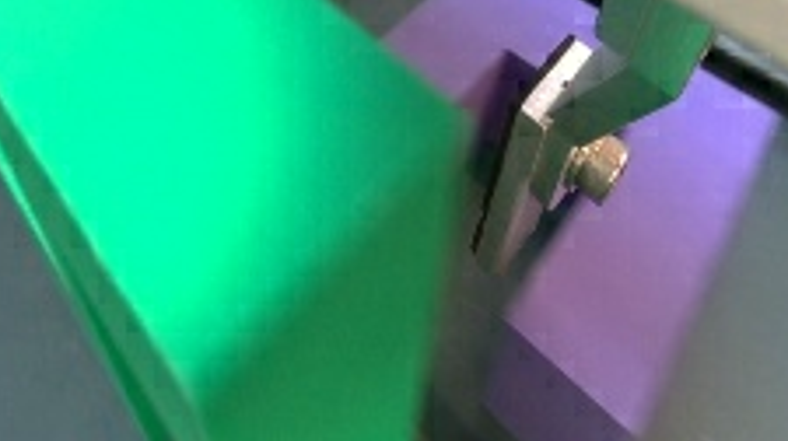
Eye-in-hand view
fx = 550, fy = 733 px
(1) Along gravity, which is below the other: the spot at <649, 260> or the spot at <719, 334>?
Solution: The spot at <719, 334>.
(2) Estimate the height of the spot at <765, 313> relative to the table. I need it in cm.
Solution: Roughly 0.0 centimetres.
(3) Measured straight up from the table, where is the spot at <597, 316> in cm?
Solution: Roughly 3.0 centimetres.
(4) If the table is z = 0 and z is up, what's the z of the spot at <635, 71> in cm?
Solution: Roughly 7.2 centimetres.
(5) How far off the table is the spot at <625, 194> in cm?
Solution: Roughly 3.0 centimetres.
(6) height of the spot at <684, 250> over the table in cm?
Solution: Roughly 3.0 centimetres.
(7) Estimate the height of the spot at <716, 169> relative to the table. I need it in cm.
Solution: Roughly 3.0 centimetres.
